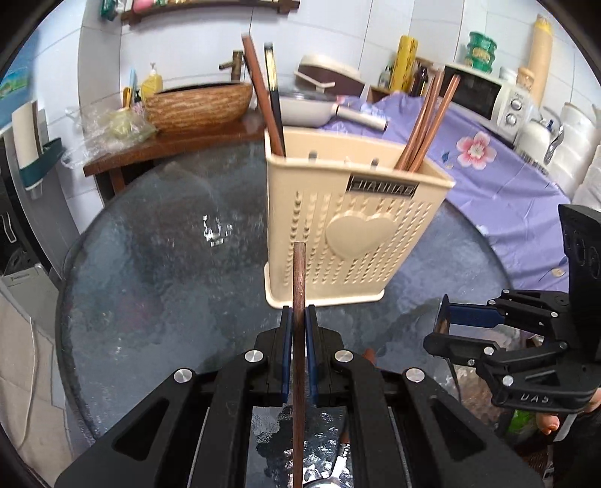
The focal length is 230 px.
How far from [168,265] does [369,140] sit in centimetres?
25.5

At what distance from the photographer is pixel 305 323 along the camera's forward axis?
0.110 meters

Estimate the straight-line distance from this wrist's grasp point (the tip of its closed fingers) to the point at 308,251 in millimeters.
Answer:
56

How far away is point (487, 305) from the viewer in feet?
0.442

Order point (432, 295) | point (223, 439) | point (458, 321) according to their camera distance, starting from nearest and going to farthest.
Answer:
point (223, 439), point (458, 321), point (432, 295)

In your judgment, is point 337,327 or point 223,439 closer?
point 223,439

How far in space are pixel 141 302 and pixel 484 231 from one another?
77.2cm

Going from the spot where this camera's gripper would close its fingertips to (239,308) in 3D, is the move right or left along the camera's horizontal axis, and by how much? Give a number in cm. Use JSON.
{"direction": "left", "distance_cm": 6.1}

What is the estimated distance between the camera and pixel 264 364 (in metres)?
0.076

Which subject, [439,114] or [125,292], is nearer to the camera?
[439,114]

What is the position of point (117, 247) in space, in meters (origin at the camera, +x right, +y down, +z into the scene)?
(-0.258, -0.008, 0.250)

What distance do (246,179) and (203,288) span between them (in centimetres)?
25.0

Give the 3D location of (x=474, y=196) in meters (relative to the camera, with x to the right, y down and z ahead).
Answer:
(0.561, -0.182, 0.569)

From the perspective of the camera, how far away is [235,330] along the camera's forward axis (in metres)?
0.205

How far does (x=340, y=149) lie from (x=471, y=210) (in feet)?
2.013

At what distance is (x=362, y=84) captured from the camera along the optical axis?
78.9 cm

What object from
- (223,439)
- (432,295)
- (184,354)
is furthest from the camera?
(432,295)

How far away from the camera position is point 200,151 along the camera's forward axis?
1.622 ft

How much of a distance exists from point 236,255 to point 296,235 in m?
0.138

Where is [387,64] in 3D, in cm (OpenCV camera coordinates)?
(49.2, -106.2, 89.7)

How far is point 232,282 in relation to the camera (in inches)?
9.62

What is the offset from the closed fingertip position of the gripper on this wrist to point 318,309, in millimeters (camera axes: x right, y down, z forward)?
(19, 24, 103)

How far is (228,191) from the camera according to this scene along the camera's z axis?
0.372 m

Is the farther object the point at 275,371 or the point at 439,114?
the point at 439,114

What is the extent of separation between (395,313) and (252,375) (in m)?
0.213

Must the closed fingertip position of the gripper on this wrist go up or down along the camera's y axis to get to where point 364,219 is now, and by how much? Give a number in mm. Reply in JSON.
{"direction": "up", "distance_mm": 58}

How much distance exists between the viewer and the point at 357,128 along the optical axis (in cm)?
68.2
